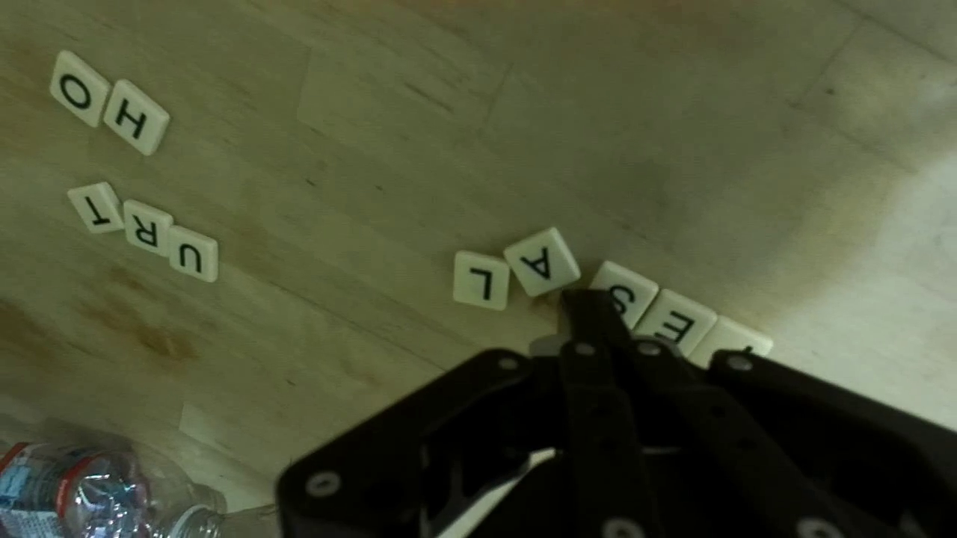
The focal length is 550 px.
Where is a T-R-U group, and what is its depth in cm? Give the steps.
Pixel: (147, 226)
Edges: (68, 192), (218, 267)
Apparent size = sqrt((218 - 68)**2 + (267 - 192)**2) = 168 px
Real size ~ 6.4 cm
Distance = focal length * real size / apparent size = 550 * 6.4 / 168 = 21.0 cm
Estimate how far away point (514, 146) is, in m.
0.161
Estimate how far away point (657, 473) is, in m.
0.090
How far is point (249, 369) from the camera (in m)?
0.240
